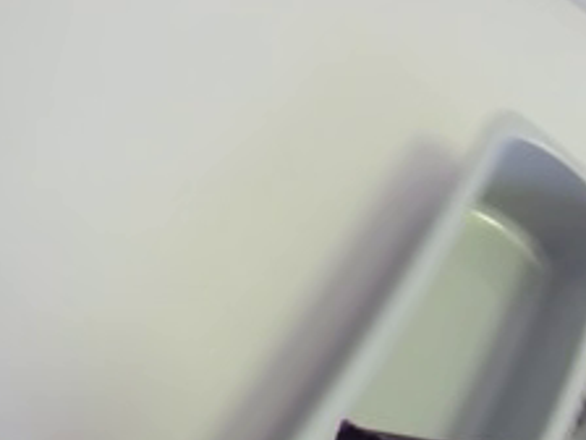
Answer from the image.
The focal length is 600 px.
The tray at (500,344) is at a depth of 28.0 cm.
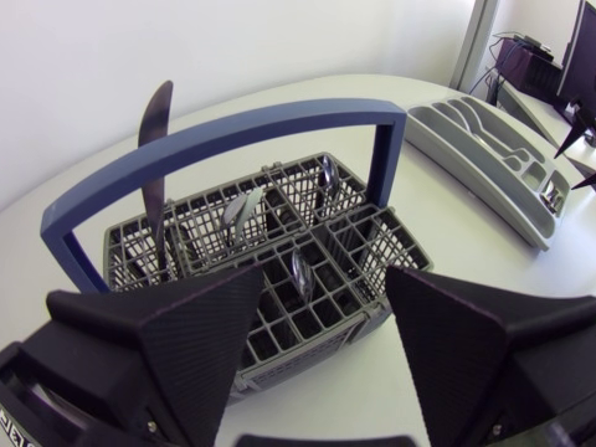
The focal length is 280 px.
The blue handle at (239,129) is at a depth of 11.0 cm.
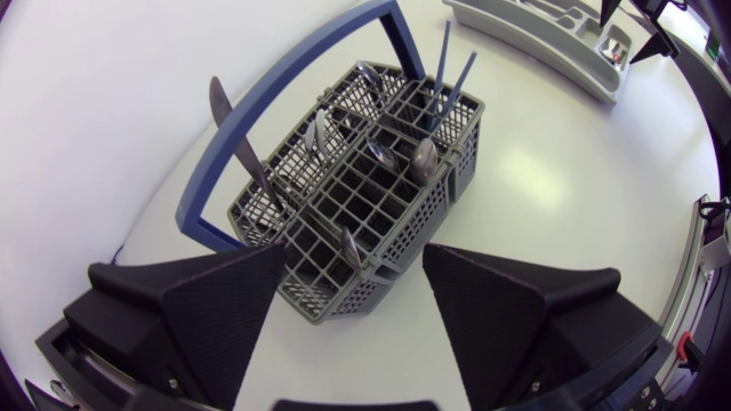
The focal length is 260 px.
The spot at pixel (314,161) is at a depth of 22.7 cm.
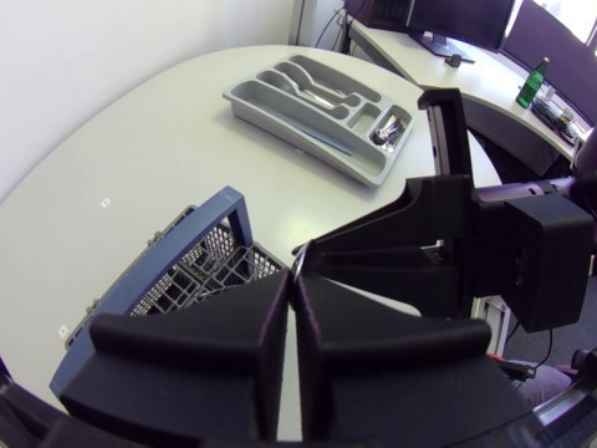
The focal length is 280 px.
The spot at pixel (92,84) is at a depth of 48.0 cm.
